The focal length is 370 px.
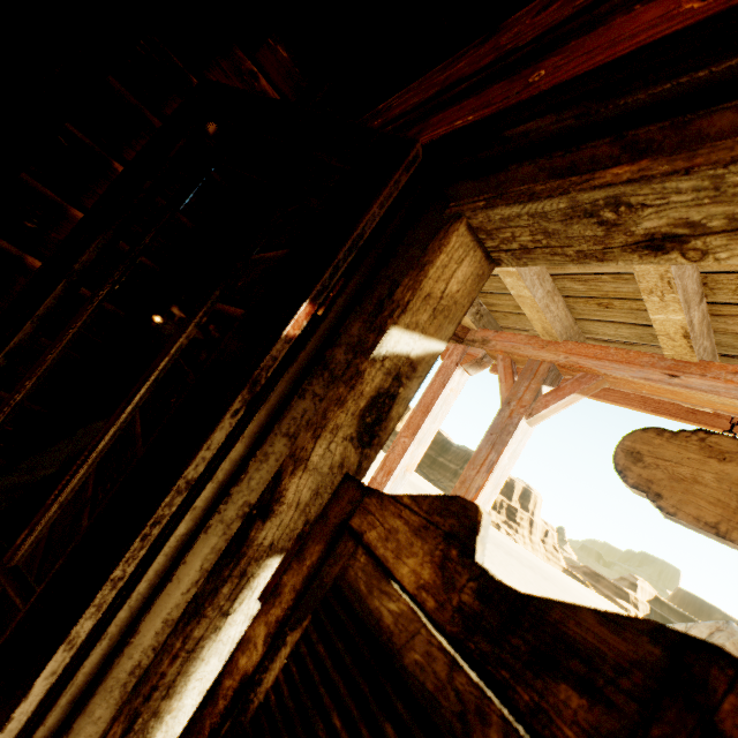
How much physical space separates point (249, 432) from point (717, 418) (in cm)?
259

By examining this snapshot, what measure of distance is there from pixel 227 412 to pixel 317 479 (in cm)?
20

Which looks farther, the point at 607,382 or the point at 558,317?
the point at 558,317

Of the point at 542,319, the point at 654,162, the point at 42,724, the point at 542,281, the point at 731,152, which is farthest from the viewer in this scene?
the point at 542,319

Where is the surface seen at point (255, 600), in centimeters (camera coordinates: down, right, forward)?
(41, -20, 66)

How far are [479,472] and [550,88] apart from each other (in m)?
2.01

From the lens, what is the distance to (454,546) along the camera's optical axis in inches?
18.4

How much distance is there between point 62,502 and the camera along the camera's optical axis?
65 centimetres

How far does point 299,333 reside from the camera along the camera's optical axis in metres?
0.71

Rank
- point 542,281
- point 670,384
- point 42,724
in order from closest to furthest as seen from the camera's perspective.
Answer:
point 42,724, point 670,384, point 542,281

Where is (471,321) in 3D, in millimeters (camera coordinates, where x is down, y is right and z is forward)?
(-368, 784, 2834)

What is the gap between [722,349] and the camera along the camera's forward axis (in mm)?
1871

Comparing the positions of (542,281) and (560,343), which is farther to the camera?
(560,343)

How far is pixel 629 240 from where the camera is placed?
57 centimetres

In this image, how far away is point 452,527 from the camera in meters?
0.48

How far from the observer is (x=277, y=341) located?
0.63m

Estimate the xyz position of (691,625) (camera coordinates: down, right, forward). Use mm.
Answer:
(10370, 13027, 14914)

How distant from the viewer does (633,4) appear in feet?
1.94

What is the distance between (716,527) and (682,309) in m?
1.00

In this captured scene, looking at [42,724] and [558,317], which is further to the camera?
[558,317]

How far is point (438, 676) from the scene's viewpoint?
0.40 m

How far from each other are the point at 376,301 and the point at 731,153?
0.52m

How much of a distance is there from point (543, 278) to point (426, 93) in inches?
52.1
